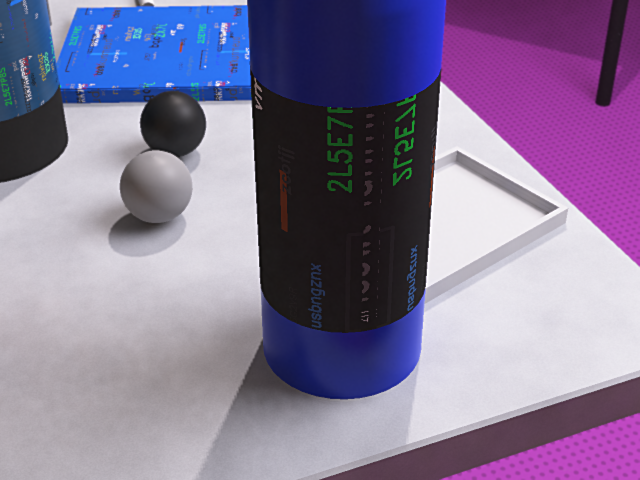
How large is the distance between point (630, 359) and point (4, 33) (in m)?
0.37

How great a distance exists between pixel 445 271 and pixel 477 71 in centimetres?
159.1

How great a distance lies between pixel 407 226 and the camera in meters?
0.44

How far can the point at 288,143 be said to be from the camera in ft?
1.35

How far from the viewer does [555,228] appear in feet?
1.93

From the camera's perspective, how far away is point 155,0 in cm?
83.6

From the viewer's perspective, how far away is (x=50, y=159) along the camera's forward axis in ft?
2.10

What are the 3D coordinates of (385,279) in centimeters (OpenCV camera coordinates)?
(2.7, 1.7, 44.6)

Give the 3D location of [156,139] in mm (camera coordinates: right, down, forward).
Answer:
(-96, -59, 627)

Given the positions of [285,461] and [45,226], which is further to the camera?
[45,226]

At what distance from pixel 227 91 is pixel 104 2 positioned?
192 mm

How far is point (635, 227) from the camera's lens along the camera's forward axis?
1.66 meters

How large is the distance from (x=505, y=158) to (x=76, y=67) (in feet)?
0.97

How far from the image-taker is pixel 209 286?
0.55m

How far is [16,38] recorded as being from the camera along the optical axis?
587mm

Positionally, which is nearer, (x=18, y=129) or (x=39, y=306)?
(x=39, y=306)

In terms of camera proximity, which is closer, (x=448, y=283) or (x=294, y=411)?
(x=294, y=411)
